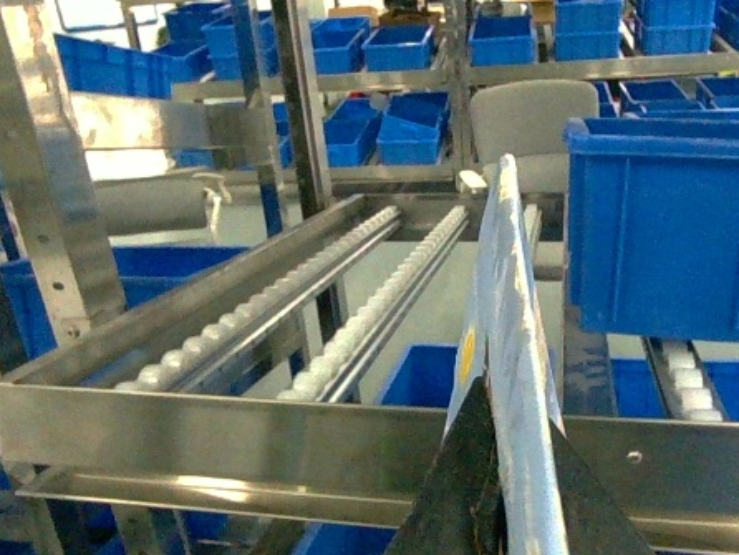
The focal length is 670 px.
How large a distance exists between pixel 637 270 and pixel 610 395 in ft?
0.354

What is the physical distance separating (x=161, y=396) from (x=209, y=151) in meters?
0.682

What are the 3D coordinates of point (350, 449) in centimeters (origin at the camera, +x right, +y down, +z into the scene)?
(-1.3, 12.9, 51.1)

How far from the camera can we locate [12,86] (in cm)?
59.0

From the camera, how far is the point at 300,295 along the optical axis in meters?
0.916

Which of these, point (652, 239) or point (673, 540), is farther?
point (652, 239)

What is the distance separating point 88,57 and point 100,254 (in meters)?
0.527

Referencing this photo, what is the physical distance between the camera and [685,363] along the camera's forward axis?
561 mm

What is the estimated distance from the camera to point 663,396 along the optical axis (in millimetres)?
526

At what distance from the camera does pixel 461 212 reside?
4.304 feet

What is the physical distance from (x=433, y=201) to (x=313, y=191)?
0.259 m

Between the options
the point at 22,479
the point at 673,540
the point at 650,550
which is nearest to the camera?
the point at 650,550

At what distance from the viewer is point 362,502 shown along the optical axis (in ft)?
1.722

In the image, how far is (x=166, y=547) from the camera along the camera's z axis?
82.1 cm

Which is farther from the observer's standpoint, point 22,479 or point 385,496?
point 22,479

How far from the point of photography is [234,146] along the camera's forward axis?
3.790 feet

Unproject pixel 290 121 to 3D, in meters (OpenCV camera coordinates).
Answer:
(-0.138, -0.279, 1.189)

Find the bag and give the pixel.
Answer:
[502, 267]
